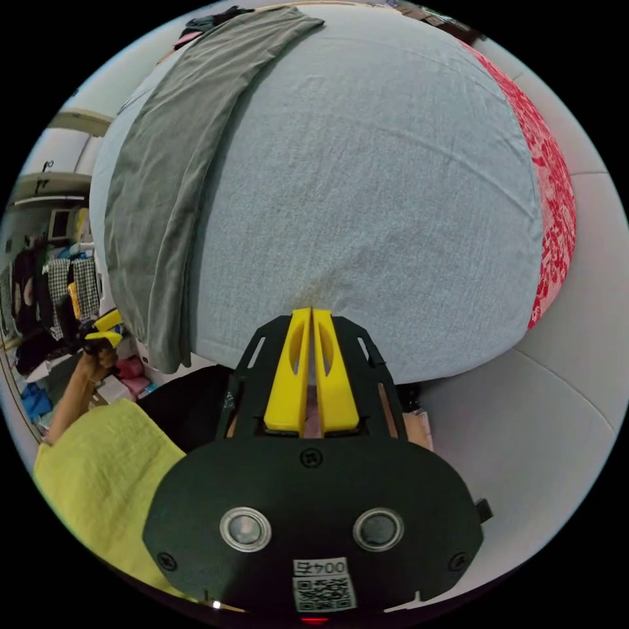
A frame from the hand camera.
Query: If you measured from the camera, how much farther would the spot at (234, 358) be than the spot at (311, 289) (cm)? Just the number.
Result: 4.2
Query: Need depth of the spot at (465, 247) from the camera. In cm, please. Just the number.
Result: 21.7
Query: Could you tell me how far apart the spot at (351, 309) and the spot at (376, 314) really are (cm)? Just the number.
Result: 3.8
